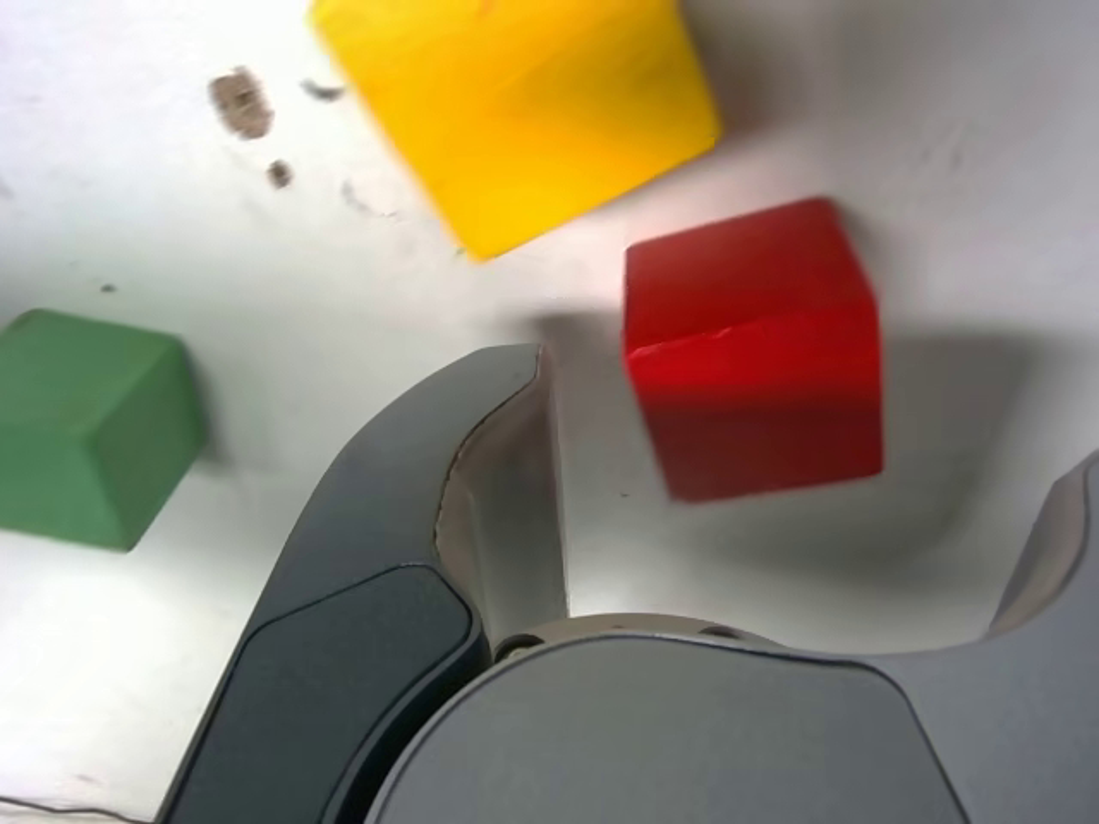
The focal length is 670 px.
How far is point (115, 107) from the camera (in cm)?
13.3
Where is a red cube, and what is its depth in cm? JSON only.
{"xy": [751, 344], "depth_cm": 10.8}
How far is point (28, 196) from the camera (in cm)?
14.8
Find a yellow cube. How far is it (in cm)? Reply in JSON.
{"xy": [517, 102], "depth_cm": 8.6}
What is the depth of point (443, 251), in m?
0.15
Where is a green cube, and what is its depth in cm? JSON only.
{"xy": [91, 424], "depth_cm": 14.7}
